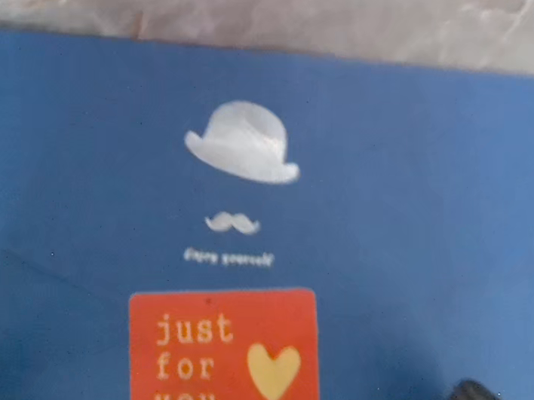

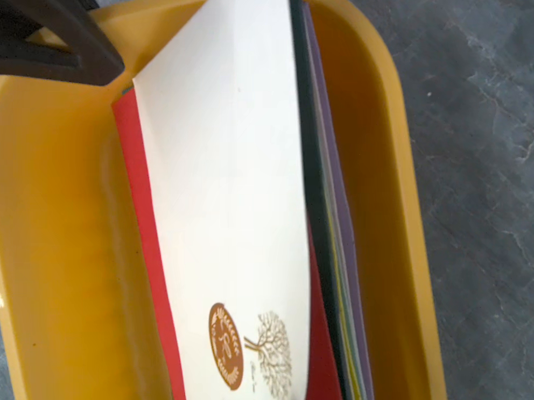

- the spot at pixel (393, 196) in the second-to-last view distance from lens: 10.9 cm.
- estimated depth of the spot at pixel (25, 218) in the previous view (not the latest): 9.6 cm.
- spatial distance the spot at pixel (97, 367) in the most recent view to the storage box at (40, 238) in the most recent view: 6.4 cm.
